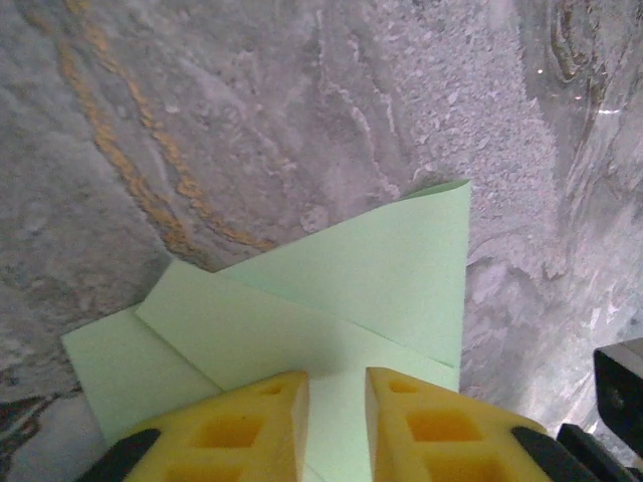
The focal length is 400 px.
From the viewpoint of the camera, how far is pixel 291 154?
2.76 inches

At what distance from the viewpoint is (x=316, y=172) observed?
7.5 cm

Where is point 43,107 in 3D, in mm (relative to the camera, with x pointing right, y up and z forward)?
(-33, 15, 45)

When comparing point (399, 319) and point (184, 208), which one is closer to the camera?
point (184, 208)

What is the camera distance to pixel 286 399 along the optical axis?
0.074 meters

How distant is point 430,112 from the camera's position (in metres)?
0.092

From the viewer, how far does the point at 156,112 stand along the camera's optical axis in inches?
2.10

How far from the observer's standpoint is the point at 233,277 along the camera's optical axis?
0.070m

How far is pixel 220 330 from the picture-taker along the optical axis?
0.233 ft

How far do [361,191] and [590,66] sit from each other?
124 millimetres

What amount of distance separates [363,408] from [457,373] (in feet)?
0.185

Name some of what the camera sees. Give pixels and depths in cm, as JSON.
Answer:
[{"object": "flat folded paper", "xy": [352, 281], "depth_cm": 9.2}]

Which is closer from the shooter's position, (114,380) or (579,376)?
(114,380)

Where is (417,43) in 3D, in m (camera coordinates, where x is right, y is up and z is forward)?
(0.019, 0.042, 0.082)

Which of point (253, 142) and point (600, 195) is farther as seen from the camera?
point (600, 195)

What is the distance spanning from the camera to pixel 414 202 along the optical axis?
9.9 cm

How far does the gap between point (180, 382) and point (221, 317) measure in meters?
0.013

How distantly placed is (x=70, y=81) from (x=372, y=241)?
6.5 cm
